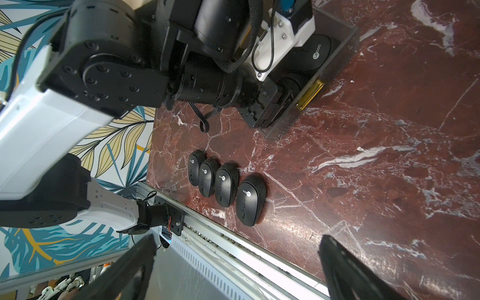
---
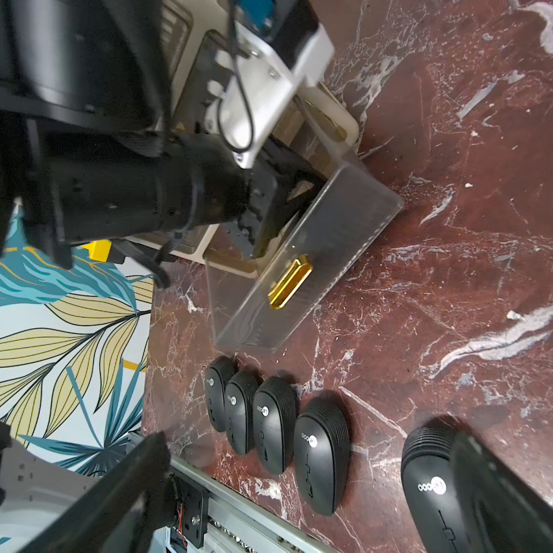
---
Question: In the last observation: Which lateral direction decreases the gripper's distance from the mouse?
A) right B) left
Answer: A

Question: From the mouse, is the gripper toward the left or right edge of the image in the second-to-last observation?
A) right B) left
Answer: B

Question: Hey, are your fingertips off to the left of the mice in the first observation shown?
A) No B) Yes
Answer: A

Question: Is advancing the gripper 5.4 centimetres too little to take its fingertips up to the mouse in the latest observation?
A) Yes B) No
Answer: A

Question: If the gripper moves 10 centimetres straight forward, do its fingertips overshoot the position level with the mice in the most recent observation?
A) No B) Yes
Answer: A

